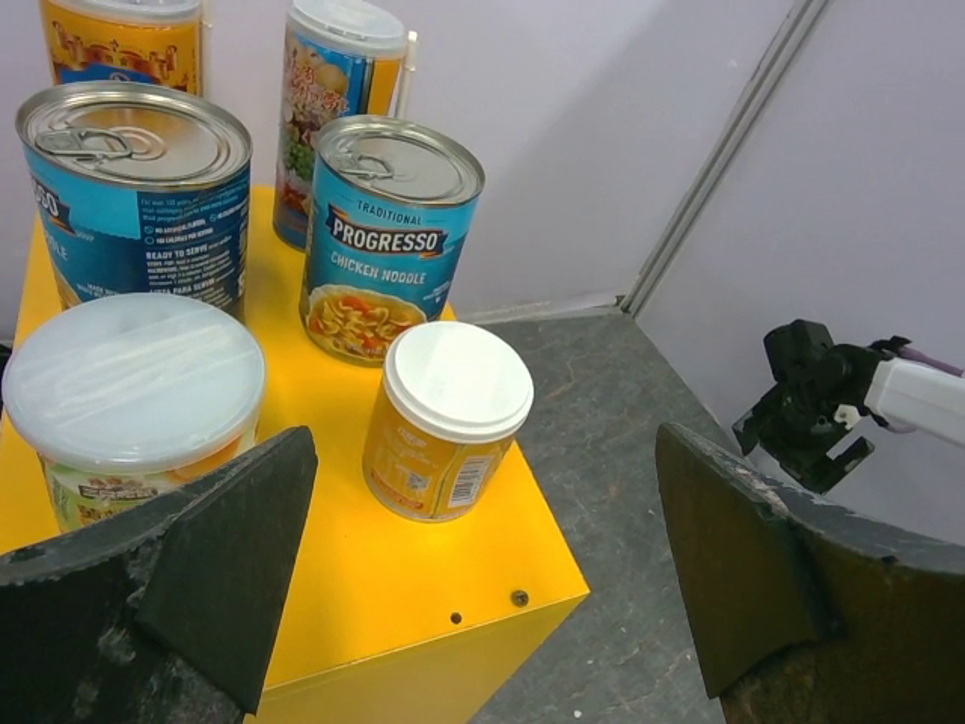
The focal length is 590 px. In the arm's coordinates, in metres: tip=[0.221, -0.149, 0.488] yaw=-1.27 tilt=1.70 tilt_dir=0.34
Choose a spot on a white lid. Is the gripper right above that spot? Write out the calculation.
White lid: pixel (136, 383)
Spot straight below the gripper: (388, 644)
Offset right in the image ≈ -0.102 m
Offset up in the image ≈ 0.037 m
Image right, in the arm's axes = (cos(yaw), sin(yaw)) = (cos(-1.27), sin(-1.27)) = (0.296, -0.955)
Image up, in the arm's axes = (-sin(yaw), cos(yaw)) = (0.955, 0.296)
Move = offset right × image right + offset up × image up = -0.102 × (0.296, -0.955) + 0.037 × (0.955, 0.296) = (0.005, 0.108) m
New position = tip + move = (0.221, -0.149) + (0.005, 0.108) = (0.226, -0.041) m
Length of the move = √(0.005² + 0.108²) = 0.108 m
Lined up (within 0.02 m)? 0.108 ≥ 0.02, so no
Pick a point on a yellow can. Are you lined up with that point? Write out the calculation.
Yellow can: pixel (454, 403)
Spot straight below the gripper: (388, 644)
Offset right in the image ≈ 0.006 m
Offset up in the image ≈ 0.068 m
Image right, in the arm's axes = (cos(yaw), sin(yaw)) = (cos(-1.27), sin(-1.27)) = (0.296, -0.955)
Image up, in the arm's axes = (-sin(yaw), cos(yaw)) = (0.955, 0.296)
Move = offset right × image right + offset up × image up = 0.006 × (0.296, -0.955) + 0.068 × (0.955, 0.296) = (0.067, 0.014) m
New position = tip + move = (0.221, -0.149) + (0.067, 0.014) = (0.288, -0.135) m
Length of the move = √(0.067² + 0.014²) = 0.068 m
Lined up (within 0.02 m)? 0.068 ≥ 0.02, so no
